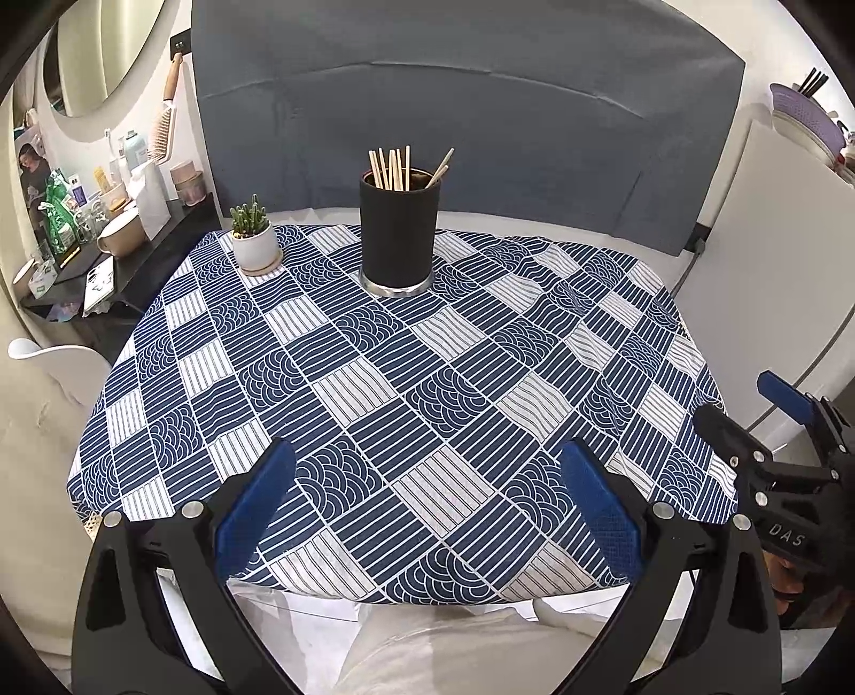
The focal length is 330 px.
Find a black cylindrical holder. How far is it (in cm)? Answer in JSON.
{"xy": [399, 229], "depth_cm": 39.8}
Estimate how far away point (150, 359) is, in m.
0.36
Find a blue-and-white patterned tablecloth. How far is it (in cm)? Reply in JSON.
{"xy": [373, 385], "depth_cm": 37.0}
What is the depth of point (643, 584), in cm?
4.4
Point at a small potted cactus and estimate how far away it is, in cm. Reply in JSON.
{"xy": [250, 235], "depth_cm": 44.8}
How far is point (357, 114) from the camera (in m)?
0.48
